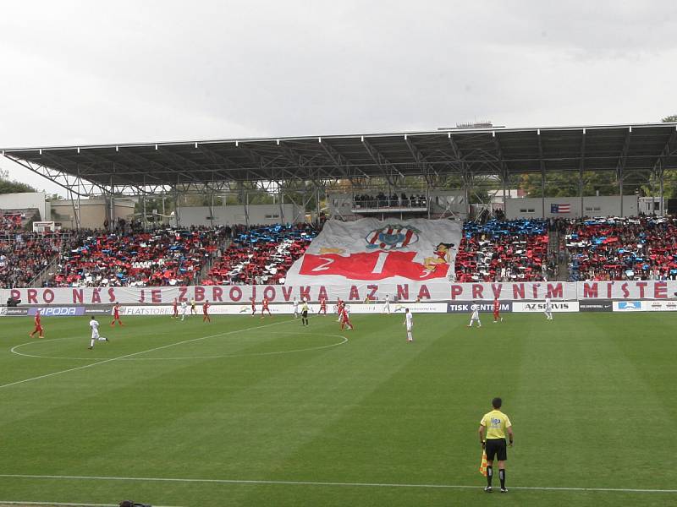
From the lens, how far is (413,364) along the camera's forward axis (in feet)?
92.7

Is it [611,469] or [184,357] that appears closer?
[611,469]

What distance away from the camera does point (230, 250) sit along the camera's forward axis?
251 feet

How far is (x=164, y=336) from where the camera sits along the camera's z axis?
134 feet

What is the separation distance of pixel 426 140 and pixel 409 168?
465 inches

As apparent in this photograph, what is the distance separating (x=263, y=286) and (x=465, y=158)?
23.7 meters

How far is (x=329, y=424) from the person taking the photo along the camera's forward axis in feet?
61.7

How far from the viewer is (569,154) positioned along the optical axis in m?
72.0

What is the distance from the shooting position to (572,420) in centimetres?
1859

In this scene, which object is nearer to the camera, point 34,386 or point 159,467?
point 159,467

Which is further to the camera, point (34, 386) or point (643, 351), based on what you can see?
point (643, 351)

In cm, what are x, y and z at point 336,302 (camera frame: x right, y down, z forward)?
(-16, 380, 5919)

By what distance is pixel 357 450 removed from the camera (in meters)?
16.4

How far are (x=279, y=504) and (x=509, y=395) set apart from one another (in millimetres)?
10399

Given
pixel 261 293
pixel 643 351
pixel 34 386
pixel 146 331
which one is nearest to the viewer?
pixel 34 386

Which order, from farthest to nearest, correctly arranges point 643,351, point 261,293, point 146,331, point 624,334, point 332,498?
point 261,293 → point 146,331 → point 624,334 → point 643,351 → point 332,498

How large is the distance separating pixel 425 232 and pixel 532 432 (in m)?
58.2

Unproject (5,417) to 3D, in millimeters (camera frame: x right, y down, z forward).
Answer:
(-8965, 4431, 20750)

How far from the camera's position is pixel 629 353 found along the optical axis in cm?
2961

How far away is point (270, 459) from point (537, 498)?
5576 mm

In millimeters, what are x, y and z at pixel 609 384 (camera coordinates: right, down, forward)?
(8104, 3932, 23031)

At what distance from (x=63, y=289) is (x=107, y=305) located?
356 inches

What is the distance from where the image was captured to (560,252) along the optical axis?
7012 centimetres
